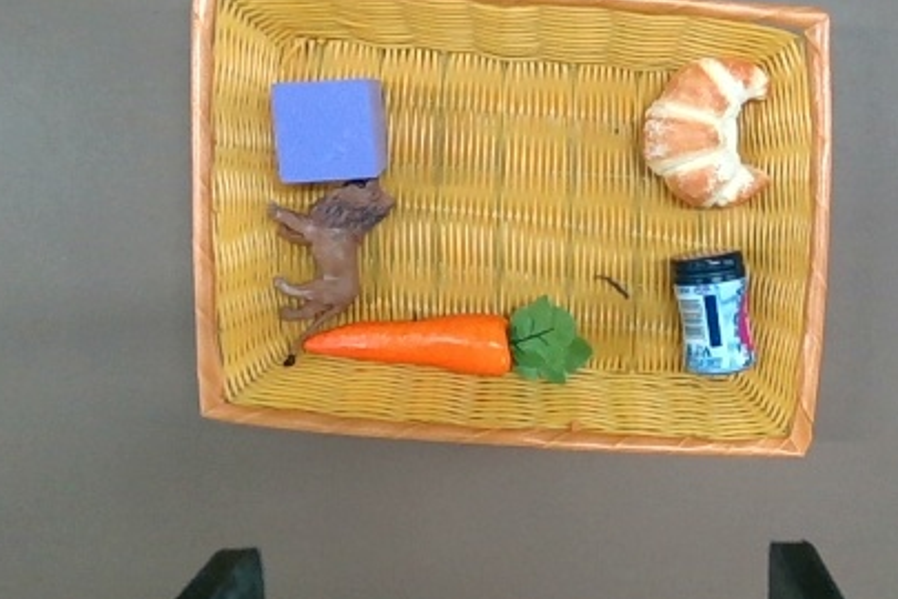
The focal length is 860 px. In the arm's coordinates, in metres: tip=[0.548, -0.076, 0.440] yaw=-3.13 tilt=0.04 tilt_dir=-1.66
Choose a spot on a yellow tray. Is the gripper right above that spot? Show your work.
Yellow tray: at (218, 220)
Where the gripper would land: (553, 286)
Error right in the image ~ -0.203 m
Error up in the image ~ 0.051 m
Image right, in the arm's axes = (cos(yaw), sin(yaw)) = (cos(-3.13), sin(-3.13)) = (-1.000, -0.012)
Image up, in the arm's axes = (-sin(yaw), cos(yaw)) = (0.012, -1.000)
Move = error right * image right + error up * image up = -0.203 * (-1.000, -0.012) + 0.051 * (0.012, -1.000) = (0.204, -0.049) m
Target = tip + move = (0.548, -0.076) + (0.204, -0.049) = (0.752, -0.125) m
Length of the move = sqrt(0.204**2 + (-0.049)**2) = 0.210 m
Lined up (within 0.02 m)? 0.210 >= 0.02, so no
